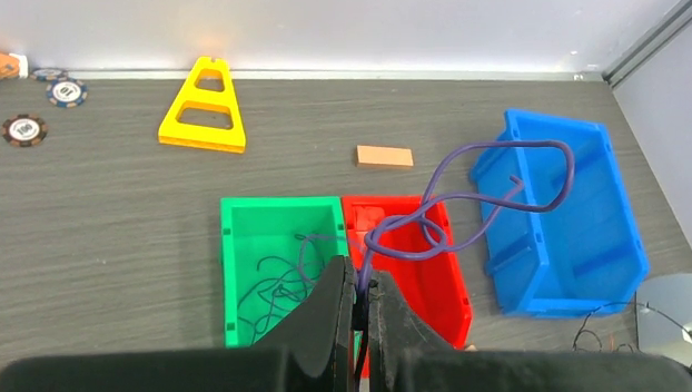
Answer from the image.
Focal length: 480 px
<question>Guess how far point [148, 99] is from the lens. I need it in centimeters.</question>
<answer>approximately 58.5 cm</answer>
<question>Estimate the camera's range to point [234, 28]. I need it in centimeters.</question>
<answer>approximately 58.9 cm</answer>
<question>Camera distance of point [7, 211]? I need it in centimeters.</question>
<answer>approximately 48.7 cm</answer>
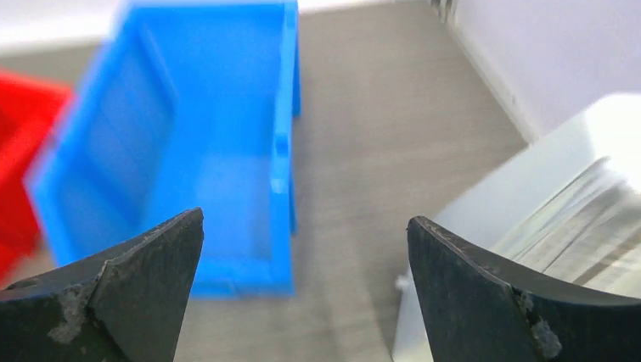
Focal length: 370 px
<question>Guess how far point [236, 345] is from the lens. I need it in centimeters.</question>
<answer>approximately 26.1 cm</answer>
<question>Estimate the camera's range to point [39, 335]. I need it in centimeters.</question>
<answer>approximately 5.9 cm</answer>
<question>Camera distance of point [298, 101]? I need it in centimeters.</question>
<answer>approximately 36.7 cm</answer>
